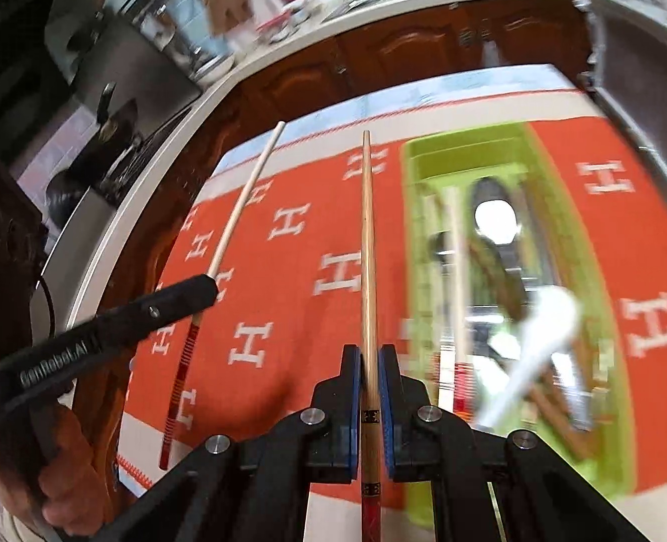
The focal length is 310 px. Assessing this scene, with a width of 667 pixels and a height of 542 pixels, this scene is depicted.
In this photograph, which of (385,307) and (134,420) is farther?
(134,420)

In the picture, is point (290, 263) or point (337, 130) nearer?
point (290, 263)

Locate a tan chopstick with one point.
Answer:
(367, 249)

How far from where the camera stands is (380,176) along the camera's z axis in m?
0.321

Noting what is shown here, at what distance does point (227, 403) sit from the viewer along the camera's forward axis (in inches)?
10.15

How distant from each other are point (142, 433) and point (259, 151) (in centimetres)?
49.0

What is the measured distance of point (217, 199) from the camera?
19.25 inches

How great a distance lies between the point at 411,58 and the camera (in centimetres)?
69.0

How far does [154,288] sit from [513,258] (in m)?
0.631

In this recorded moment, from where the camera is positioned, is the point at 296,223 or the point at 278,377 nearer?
the point at 278,377

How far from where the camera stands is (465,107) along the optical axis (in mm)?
330

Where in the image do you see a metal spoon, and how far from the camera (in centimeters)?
(494, 214), 20.4 centimeters

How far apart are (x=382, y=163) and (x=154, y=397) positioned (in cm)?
39.8

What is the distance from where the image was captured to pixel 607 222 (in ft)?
0.570

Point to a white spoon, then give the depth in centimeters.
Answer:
(537, 338), 14.4 centimeters

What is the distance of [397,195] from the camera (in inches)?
11.61

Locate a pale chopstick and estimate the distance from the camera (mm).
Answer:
(455, 288), 199 mm

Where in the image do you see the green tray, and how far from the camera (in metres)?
(414, 258), 0.190 metres

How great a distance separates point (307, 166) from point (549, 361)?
366 millimetres

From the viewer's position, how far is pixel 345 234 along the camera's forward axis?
298 millimetres

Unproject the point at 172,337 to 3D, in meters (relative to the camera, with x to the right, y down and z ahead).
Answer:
(-0.210, 0.083, 0.351)

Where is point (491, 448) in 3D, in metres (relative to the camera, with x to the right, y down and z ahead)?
(0.040, 0.046, 0.062)
